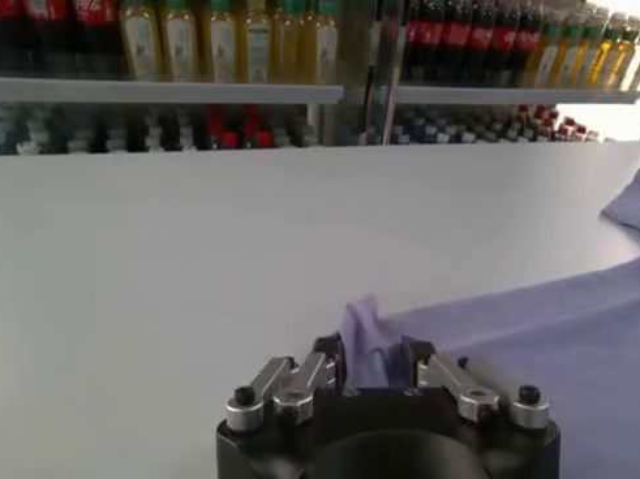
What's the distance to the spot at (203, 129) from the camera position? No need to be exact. Approximately 104 centimetres
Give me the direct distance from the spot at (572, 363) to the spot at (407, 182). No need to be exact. Approximately 23 centimetres
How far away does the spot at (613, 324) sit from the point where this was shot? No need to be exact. Approximately 26 centimetres
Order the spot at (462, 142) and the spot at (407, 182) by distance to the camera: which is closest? The spot at (407, 182)
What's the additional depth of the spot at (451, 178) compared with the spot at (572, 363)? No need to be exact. Approximately 20 centimetres
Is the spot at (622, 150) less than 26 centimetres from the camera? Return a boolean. False
